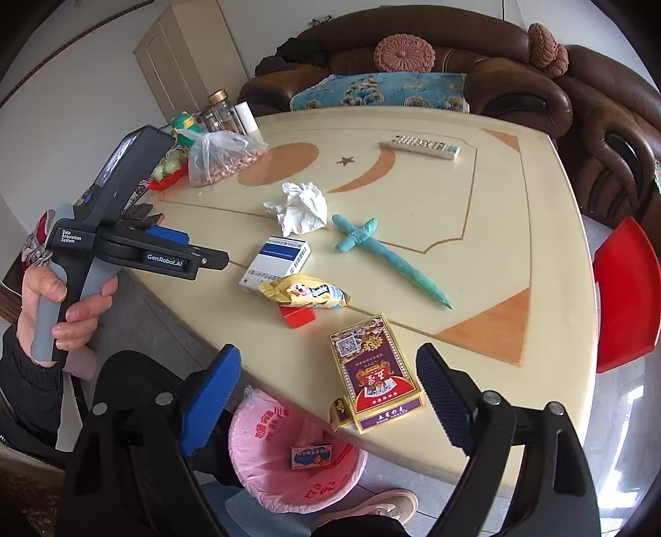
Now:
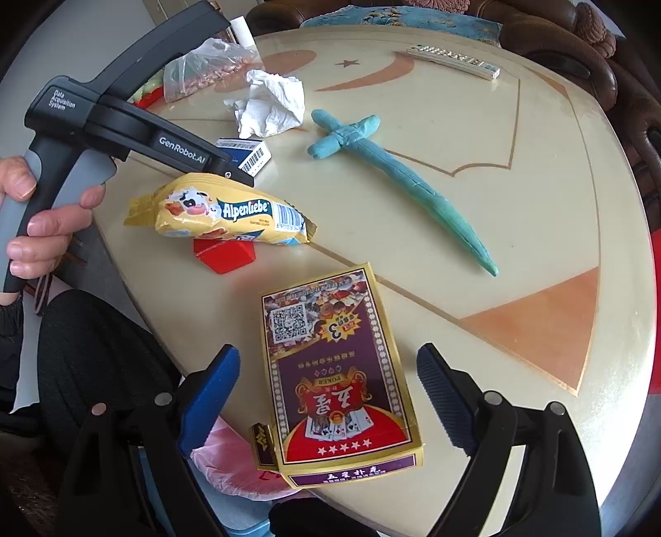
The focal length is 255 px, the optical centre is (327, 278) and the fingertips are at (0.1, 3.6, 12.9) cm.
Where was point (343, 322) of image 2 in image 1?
[374, 341]
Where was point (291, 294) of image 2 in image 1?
[345, 332]
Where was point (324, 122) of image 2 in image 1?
[343, 226]
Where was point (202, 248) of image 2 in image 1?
[288, 313]
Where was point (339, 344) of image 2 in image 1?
[374, 351]
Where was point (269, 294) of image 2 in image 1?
[333, 334]
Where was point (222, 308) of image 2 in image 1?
[299, 346]
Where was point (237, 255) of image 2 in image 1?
[306, 316]
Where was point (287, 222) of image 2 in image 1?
[336, 295]
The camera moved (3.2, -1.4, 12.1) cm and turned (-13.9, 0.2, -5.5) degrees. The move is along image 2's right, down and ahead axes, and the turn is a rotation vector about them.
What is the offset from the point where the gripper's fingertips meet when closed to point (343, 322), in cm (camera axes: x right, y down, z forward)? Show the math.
Match in image 1: (374, 341)
Lens distortion: too large to triangulate
Depth ≈ 11.0 cm
Right of the camera = (x - centre x) * depth / focal length = (343 - 327) * 11.0 / 255 = 0.7 cm
Down from the camera = (y - centre y) * depth / focal length = (322 - 278) * 11.0 / 255 = 1.9 cm
Offset = (right, down, depth) - fingertips = (0.7, 1.9, 11.0) - (0.1, 3.6, 12.9) = (0.6, -1.7, -1.9) cm
Between the fingers? no
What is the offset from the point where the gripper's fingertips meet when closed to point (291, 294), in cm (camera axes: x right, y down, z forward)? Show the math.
Match in image 1: (345, 332)
Lens distortion: small
With the camera's turn undone = (345, 332) rotated by (13.9, -0.2, 5.5) degrees = (342, 271)
Shift in x = 342 - 291 = 51 px
Pixels from centre = 342 - 327 = 15 px
Depth = (focal length * move right - pixels from centre * move ahead) / shift = (255 * 3.2 - 15 * 12.1) / 51 = (816 - 181.5) / 51 = 634.5 / 51 = 12.4 cm
Right of the camera = (x - centre x) * depth / focal length = (291 - 327) * 12.4 / 255 = -1.8 cm
Down from the camera = (y - centre y) * depth / focal length = (294 - 278) * 12.4 / 255 = 0.8 cm
Offset = (right, down, depth) - fingertips = (-1.8, 0.8, 12.4) - (0.1, 3.6, 12.9) = (-1.9, -2.8, -0.5) cm
Between the fingers? no
